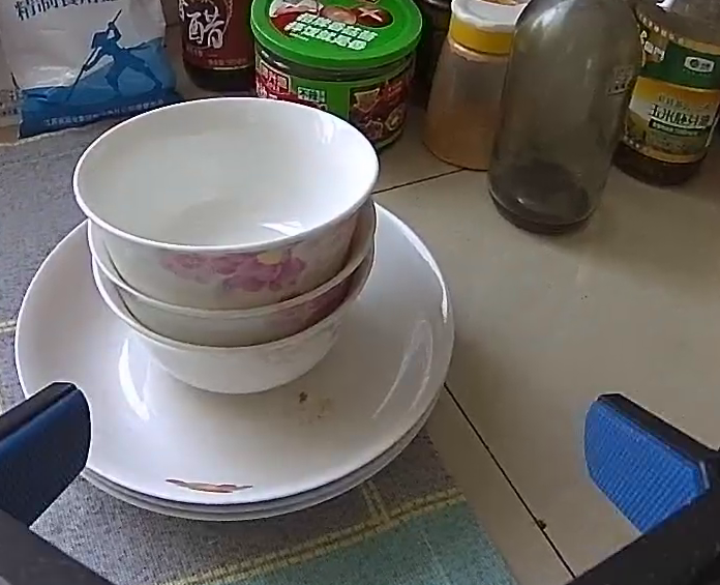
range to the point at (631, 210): 451 millimeters
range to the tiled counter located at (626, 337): 381 millimeters
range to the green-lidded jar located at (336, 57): 412 millimeters
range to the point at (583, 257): 422 millimeters
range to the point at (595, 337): 380 millimeters
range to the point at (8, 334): 355 millimeters
